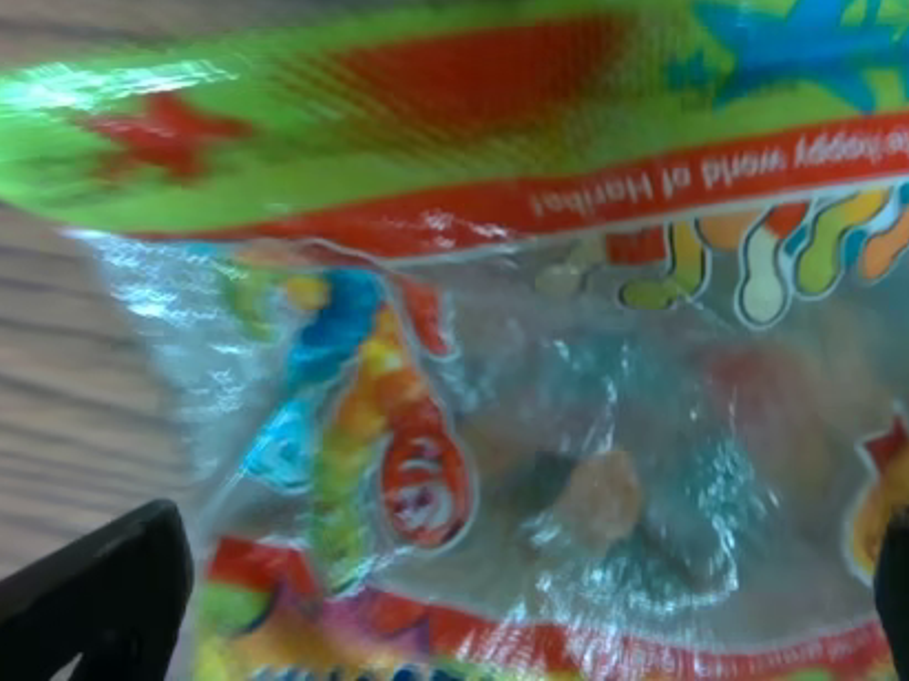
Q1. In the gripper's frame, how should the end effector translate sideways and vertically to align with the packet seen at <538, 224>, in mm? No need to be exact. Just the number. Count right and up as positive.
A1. 1, 32

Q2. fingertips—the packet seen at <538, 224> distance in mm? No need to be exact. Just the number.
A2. 48

